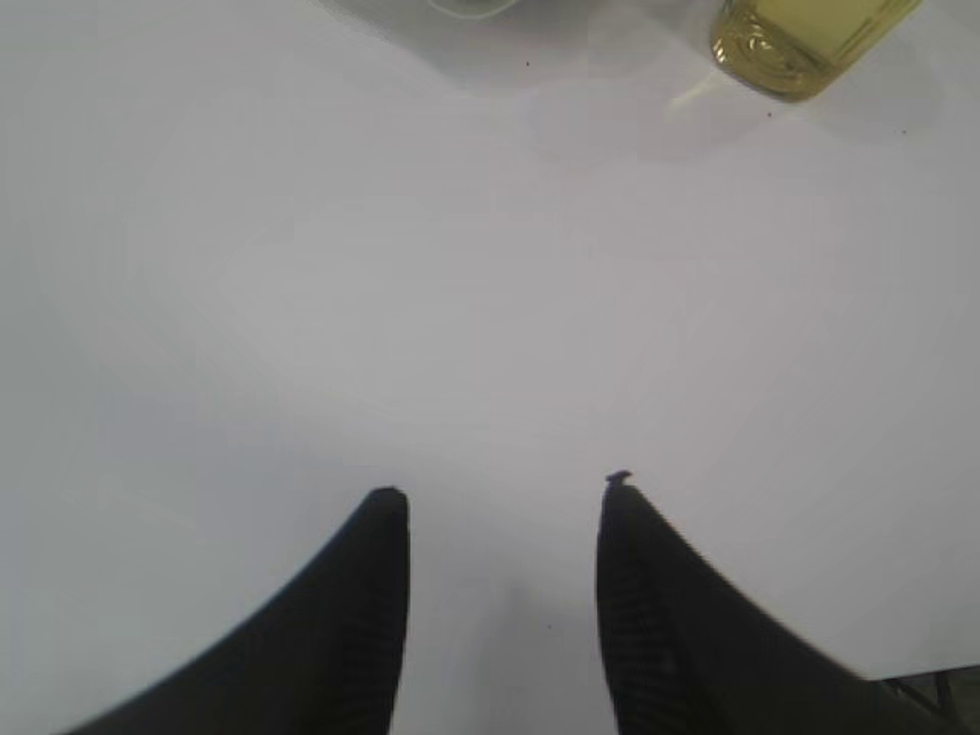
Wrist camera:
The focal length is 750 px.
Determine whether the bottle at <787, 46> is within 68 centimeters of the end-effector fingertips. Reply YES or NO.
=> YES
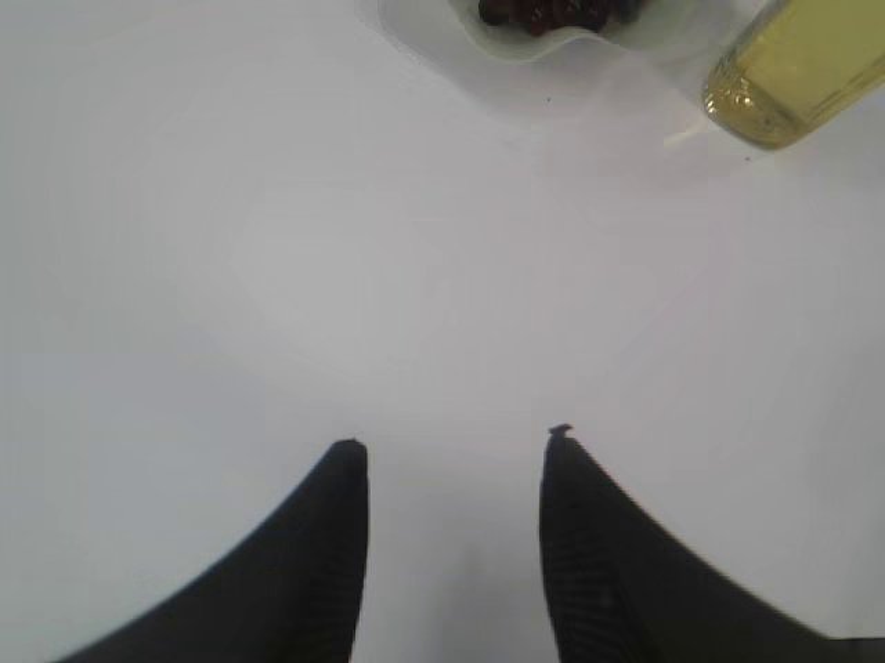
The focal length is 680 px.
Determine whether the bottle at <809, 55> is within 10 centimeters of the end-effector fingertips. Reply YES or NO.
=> NO
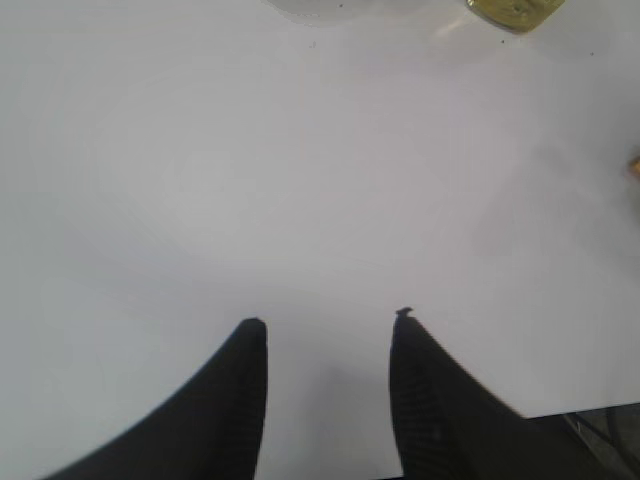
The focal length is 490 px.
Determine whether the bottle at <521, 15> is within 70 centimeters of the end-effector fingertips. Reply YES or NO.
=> YES
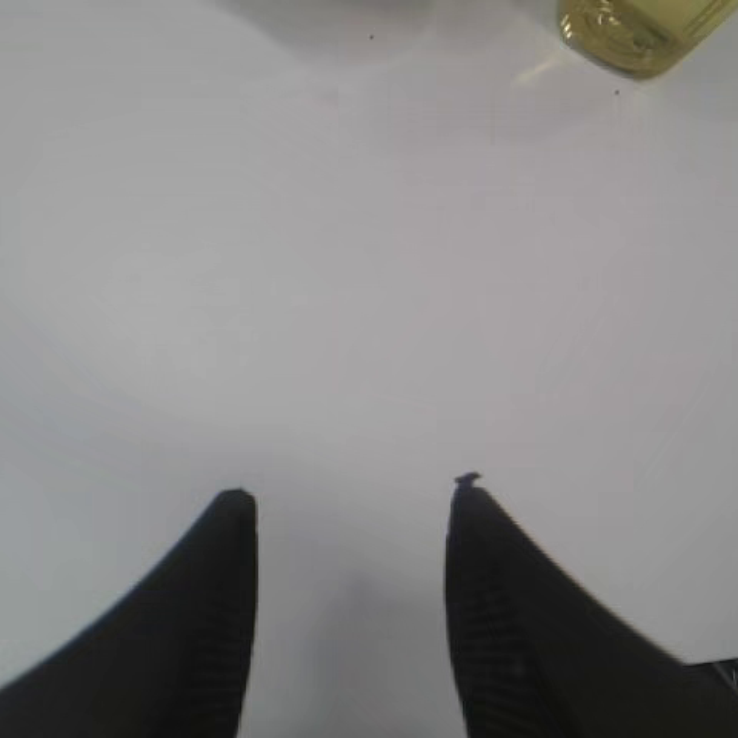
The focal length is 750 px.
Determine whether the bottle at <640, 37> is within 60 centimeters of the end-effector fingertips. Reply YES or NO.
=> YES
